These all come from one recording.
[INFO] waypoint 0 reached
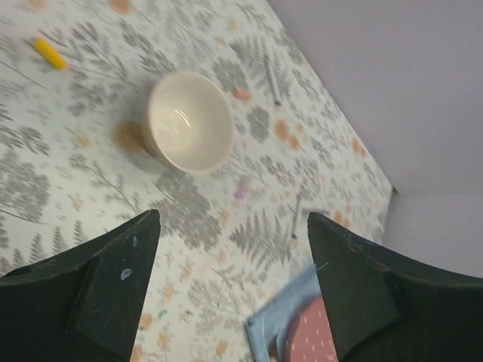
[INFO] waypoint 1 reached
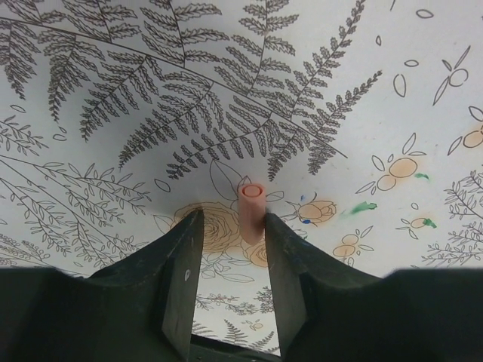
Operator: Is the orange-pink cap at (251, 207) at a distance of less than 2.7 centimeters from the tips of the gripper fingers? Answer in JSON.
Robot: {"estimate": true}
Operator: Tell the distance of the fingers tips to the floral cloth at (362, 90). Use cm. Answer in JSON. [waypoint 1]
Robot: {"estimate_cm": 8.2}
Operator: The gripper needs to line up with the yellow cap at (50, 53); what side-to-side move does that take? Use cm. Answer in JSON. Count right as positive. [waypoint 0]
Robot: {"right_cm": -18.4}
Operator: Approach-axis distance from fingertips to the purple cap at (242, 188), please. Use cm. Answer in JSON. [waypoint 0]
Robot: {"estimate_cm": 21.3}
